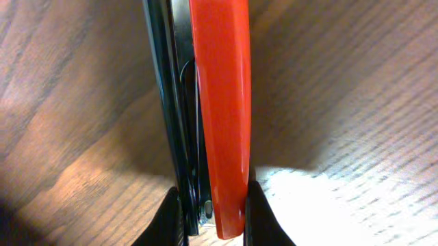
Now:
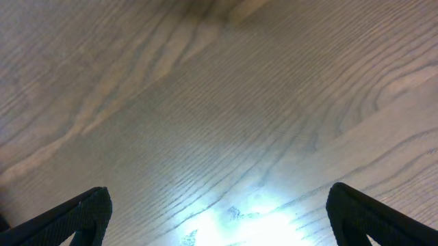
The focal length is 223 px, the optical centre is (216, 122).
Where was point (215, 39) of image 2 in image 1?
out of view
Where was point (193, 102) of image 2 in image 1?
out of view
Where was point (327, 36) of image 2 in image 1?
out of view
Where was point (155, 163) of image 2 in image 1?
out of view
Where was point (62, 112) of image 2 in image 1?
out of view
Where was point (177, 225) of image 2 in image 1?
out of view
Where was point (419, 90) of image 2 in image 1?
out of view
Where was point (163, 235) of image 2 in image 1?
out of view
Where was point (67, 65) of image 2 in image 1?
out of view
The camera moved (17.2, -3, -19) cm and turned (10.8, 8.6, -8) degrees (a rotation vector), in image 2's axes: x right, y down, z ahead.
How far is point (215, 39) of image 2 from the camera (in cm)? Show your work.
In image 1: out of view, so can't triangulate
Estimated depth ≈ 25.9 cm
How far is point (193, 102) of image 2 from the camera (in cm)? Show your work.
In image 1: out of view, so can't triangulate
Estimated depth ≈ 26.7 cm
